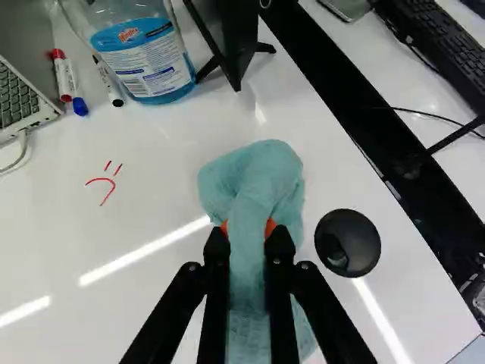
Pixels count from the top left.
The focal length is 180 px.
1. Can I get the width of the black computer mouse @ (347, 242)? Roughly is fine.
9 cm
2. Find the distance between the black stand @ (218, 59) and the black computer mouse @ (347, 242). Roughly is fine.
32 cm
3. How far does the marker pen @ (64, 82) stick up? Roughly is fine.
2 cm
